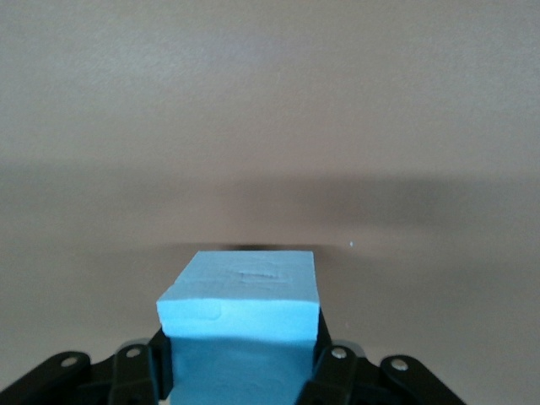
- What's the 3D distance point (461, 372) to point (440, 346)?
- 1.0 inches
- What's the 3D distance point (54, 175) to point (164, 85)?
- 3.5 inches
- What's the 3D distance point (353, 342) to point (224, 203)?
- 5.0 inches
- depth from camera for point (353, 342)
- 8.6 inches
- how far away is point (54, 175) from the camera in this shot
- 7.7 inches
